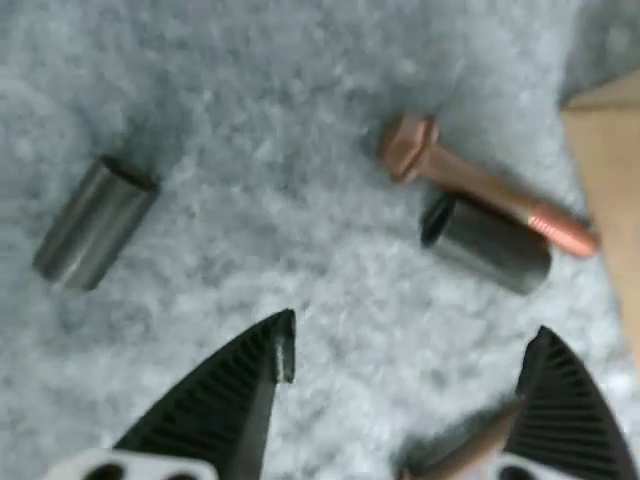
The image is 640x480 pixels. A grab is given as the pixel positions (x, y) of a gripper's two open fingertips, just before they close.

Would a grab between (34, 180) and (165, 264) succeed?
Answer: Yes

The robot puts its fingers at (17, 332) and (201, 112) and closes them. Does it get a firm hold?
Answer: Yes

